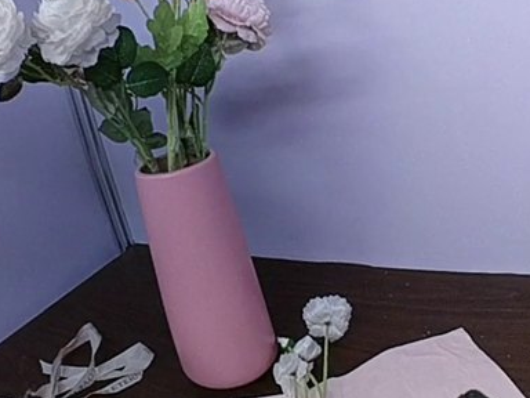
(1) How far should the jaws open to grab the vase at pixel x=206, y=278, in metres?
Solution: 0.103 m.
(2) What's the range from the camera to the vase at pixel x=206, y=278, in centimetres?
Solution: 46.9 cm.
